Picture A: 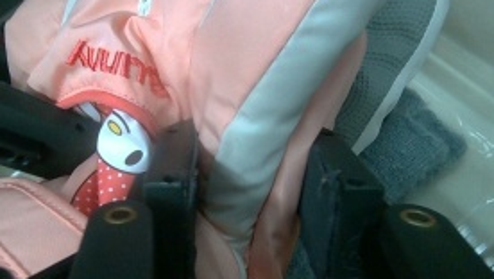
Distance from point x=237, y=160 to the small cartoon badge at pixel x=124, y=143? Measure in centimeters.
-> 2.4 centimetres
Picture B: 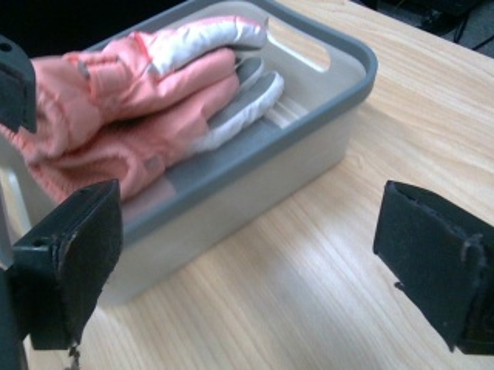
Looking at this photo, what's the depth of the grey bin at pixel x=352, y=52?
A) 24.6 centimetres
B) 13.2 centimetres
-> A
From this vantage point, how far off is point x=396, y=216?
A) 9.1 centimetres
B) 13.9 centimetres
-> A
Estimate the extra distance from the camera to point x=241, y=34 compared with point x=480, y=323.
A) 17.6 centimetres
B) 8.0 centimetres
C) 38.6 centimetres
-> A
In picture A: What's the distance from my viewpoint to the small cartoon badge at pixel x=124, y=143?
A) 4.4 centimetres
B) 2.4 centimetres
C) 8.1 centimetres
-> C
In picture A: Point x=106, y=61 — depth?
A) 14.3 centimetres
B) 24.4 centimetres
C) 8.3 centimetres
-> C
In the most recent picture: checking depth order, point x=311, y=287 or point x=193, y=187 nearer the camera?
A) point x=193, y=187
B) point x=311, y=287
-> A
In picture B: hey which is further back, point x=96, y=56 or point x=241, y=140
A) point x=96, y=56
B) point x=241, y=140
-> B
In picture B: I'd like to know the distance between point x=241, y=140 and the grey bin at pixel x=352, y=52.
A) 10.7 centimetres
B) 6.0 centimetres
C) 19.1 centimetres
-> A
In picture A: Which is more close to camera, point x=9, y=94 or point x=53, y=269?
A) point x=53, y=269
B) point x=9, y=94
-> A
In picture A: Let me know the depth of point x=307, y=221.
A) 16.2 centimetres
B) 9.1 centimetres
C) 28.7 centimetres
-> B
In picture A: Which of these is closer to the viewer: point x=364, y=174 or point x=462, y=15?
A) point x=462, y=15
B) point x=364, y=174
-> B
